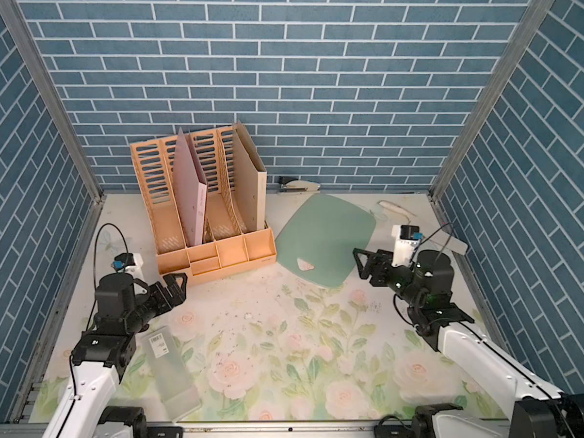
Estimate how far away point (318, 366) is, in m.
0.862
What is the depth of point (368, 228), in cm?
113.8
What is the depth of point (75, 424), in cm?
46.9
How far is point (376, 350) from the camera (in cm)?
89.7
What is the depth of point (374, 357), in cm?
87.9
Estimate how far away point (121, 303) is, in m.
0.613
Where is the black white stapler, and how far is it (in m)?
(303, 186), 1.237 m
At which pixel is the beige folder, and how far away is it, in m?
(250, 193), 0.974 m
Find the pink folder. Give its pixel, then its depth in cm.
(191, 207), 92.2 cm
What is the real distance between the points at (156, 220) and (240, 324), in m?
0.440
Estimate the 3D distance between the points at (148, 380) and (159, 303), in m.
0.246
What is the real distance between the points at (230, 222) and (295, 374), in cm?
49.4
